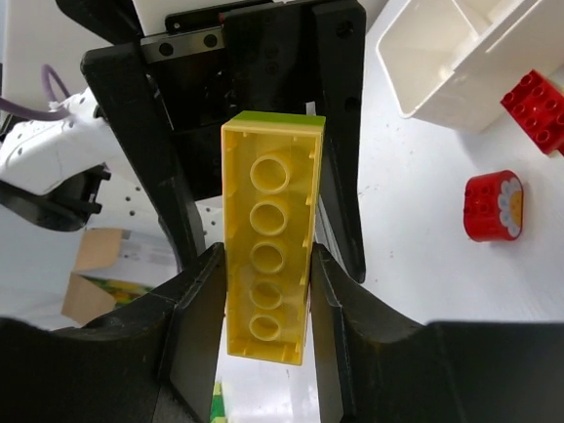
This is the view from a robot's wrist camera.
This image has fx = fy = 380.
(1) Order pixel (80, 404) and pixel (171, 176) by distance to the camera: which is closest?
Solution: Pixel (80, 404)
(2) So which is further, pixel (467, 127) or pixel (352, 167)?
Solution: Pixel (467, 127)
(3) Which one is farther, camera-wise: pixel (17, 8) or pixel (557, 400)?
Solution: Pixel (17, 8)
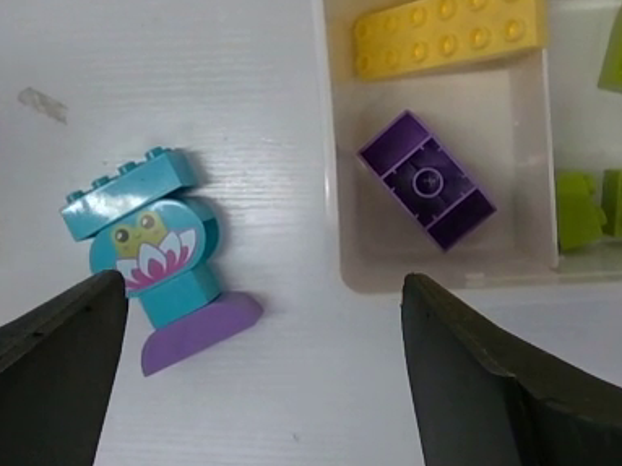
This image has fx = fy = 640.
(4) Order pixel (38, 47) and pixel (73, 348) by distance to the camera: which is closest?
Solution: Pixel (73, 348)
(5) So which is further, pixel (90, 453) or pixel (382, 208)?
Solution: Pixel (382, 208)
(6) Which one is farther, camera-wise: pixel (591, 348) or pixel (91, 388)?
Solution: Pixel (591, 348)
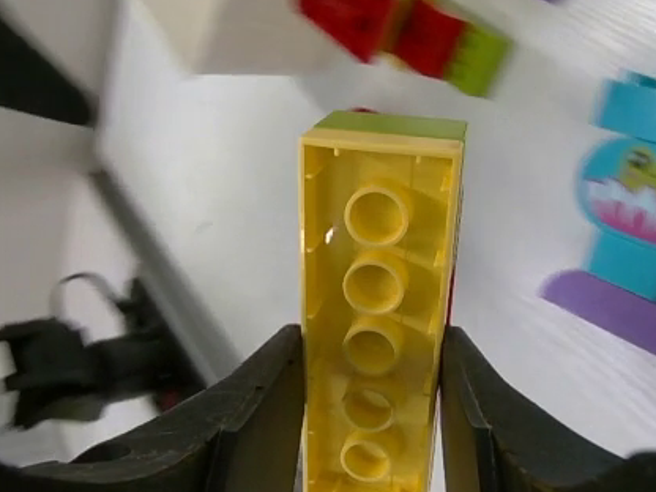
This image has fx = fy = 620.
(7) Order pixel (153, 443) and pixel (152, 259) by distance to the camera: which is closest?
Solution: Pixel (153, 443)
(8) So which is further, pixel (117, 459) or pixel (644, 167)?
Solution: Pixel (644, 167)
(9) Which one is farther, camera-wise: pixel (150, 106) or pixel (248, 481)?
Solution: Pixel (150, 106)
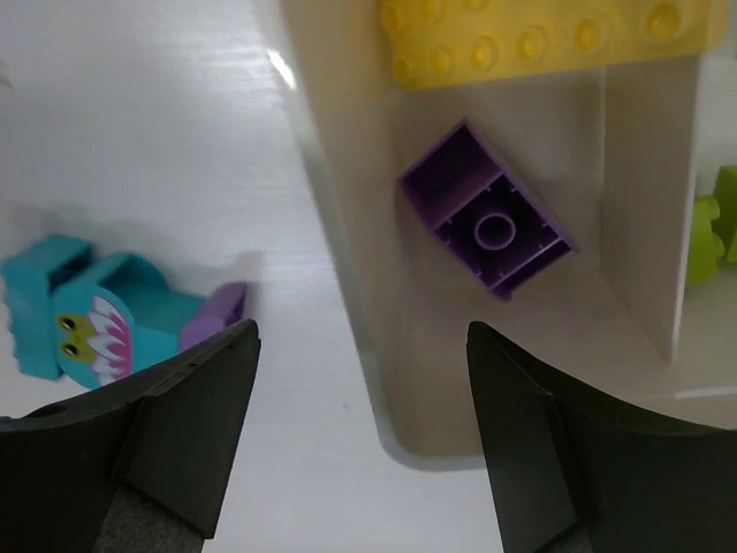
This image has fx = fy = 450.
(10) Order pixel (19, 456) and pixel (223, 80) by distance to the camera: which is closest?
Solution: Pixel (19, 456)
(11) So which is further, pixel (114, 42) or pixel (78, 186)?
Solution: Pixel (78, 186)
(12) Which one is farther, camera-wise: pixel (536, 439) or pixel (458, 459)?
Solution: Pixel (458, 459)
